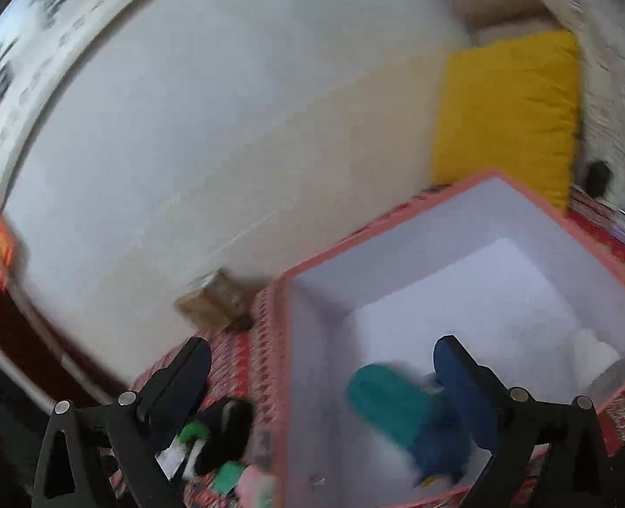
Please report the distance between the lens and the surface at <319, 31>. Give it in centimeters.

42.0

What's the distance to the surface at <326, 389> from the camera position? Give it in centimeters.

32.2

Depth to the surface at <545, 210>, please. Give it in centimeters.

21.2

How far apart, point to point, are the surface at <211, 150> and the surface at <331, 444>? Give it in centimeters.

56.2

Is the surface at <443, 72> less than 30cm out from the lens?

Nope

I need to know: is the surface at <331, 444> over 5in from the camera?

Yep

